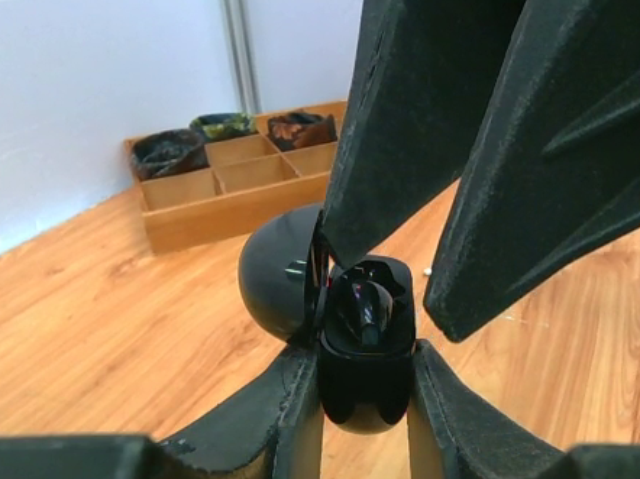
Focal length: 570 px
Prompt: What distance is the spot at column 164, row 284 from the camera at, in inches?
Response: about 22.0 inches

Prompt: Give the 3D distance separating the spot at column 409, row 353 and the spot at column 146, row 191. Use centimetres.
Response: about 59.1 centimetres

